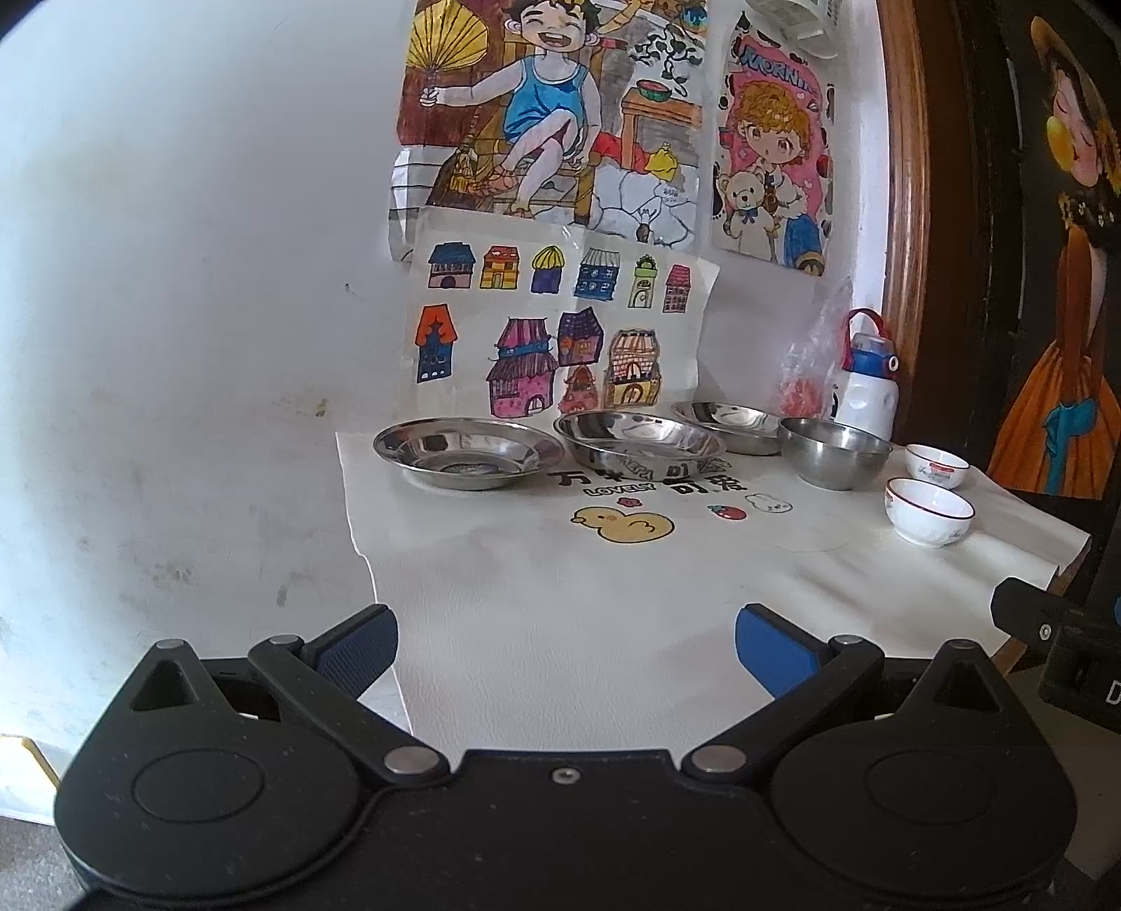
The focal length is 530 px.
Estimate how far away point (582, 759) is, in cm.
6.1
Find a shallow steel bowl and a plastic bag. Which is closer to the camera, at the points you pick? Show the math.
Shallow steel bowl: at (613, 432), depth ≈ 52.6 cm
Plastic bag: at (811, 359), depth ≈ 64.9 cm
Compare the depths: 52.6 < 64.9
Answer: shallow steel bowl
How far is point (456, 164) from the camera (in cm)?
45.8
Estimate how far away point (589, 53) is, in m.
0.46
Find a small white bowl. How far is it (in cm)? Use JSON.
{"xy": [928, 517], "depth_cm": 34.3}
